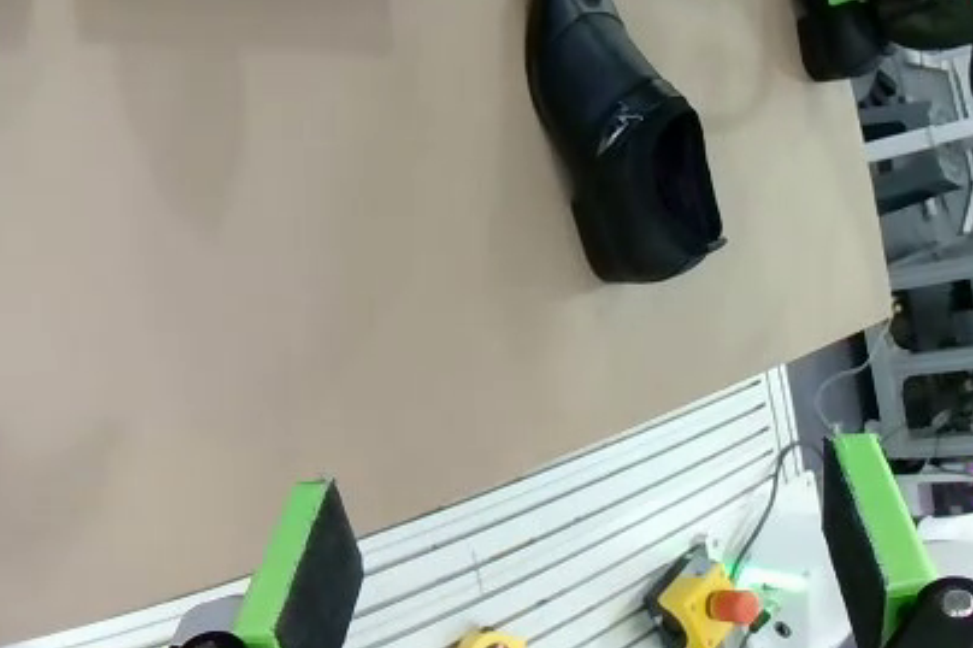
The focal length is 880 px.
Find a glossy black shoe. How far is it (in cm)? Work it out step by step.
Pixel: (627, 138)
Opposite edges: (549, 135), (677, 91)
Span in pixels = sqrt((677 - 549)^2 + (135 - 91)^2) = 135 px
True span: about 10.4 cm
Depth = focal length * true span / span in pixels = 880 * 10.4 / 135 = 67.8 cm
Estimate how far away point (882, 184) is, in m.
2.837
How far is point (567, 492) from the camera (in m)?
0.805
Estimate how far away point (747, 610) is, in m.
0.804
